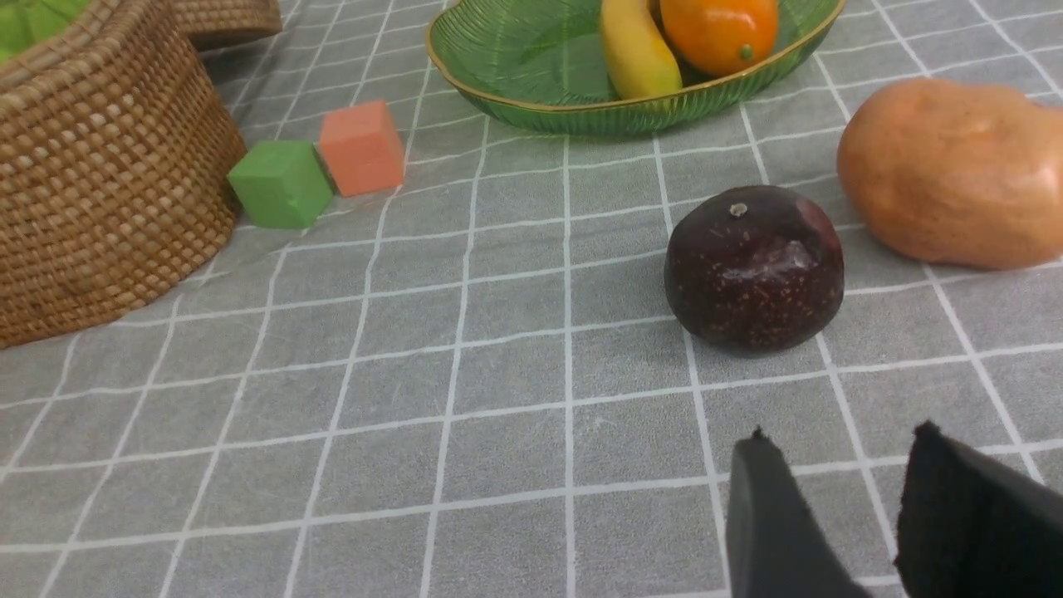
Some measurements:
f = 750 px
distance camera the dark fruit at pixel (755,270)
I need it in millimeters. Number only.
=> 255
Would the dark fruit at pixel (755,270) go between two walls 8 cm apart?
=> Yes.
